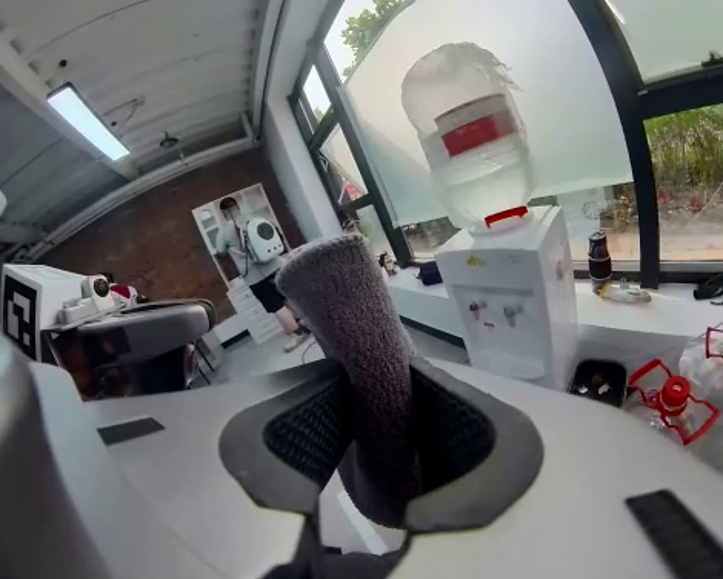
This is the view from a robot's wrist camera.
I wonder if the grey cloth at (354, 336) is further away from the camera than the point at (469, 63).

no

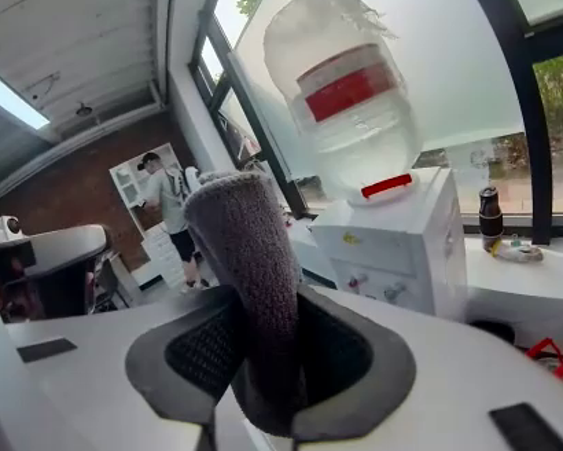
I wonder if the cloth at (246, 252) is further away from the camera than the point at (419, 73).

no

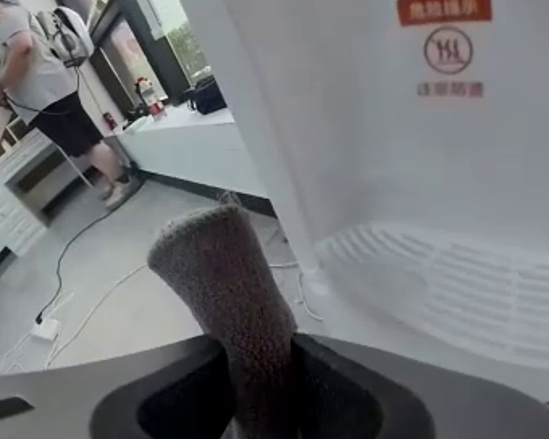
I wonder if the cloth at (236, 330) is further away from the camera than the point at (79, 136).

no

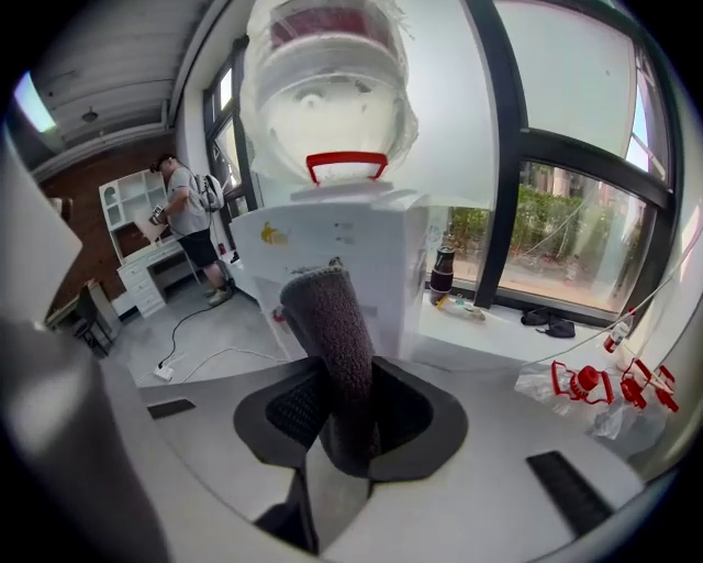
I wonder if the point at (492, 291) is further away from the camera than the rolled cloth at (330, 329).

yes

